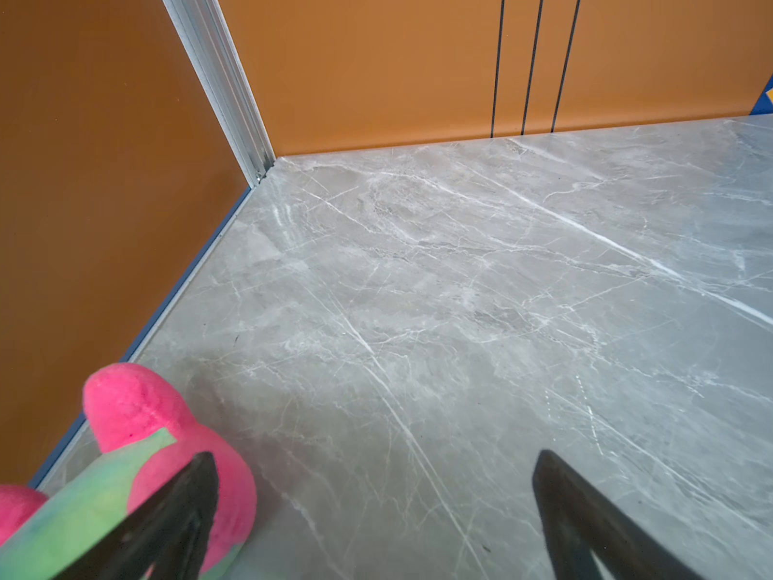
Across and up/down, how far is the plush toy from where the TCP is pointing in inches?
5.1 inches left; 1.7 inches down

